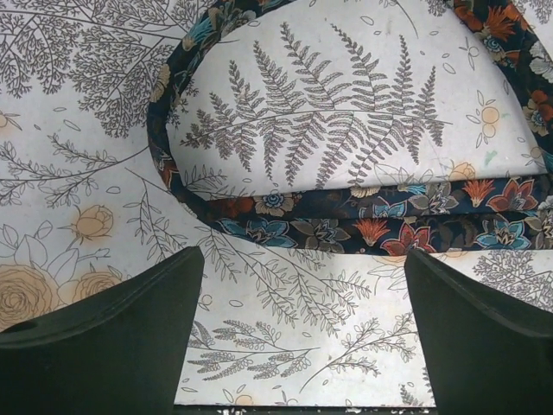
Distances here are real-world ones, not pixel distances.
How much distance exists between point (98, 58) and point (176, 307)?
14.9 cm

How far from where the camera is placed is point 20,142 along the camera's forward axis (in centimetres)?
20.3

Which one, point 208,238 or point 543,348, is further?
point 208,238

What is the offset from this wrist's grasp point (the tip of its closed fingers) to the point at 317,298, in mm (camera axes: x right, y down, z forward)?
(13, 35, 75)

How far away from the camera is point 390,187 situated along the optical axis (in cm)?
22.2

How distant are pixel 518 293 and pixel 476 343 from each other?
0.196 metres

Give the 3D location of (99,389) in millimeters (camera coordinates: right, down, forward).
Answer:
(-37, 38, 80)

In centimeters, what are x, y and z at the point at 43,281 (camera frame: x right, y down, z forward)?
(-12.3, 3.9, 20.8)

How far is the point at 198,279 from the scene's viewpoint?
0.148 meters

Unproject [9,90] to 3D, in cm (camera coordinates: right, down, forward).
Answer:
(-13.5, -5.9, 20.1)

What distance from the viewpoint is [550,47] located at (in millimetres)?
231

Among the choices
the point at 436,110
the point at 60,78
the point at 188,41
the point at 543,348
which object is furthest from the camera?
the point at 436,110

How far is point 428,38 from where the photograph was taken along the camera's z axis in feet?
0.727

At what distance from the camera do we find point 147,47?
0.676ft

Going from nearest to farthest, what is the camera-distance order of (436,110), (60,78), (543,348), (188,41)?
(543,348) < (188,41) < (60,78) < (436,110)

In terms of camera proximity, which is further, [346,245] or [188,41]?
[346,245]

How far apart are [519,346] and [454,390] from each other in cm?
4.0

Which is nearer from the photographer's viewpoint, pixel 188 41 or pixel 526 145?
pixel 188 41

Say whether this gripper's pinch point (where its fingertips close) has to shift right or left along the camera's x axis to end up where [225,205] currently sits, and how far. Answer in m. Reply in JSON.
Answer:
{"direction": "left", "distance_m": 0.039}

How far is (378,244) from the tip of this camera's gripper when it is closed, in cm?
8.1

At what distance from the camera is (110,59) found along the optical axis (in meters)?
0.205

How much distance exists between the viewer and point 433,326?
11.4 centimetres

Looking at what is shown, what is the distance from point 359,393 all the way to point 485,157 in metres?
0.172

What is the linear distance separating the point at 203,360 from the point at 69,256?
0.093 m

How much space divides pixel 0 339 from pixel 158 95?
5.53 inches

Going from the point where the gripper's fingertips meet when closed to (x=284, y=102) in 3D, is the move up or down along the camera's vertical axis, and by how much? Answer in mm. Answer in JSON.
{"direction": "up", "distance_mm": 81}

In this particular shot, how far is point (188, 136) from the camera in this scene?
0.211 m
